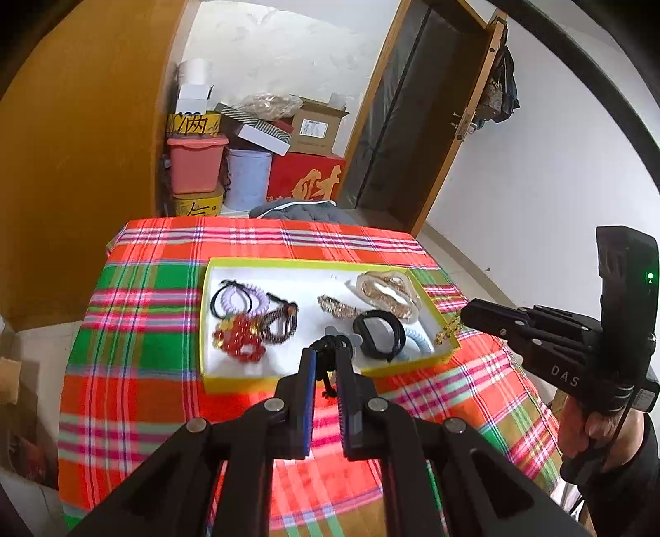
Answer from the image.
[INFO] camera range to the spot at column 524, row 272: 1381 millimeters
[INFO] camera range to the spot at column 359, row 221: 1845 millimeters
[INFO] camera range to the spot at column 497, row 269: 1570 millimeters
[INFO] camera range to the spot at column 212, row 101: 768 millimeters
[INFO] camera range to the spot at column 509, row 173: 1323 millimeters
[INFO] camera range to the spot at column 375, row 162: 1755 millimeters
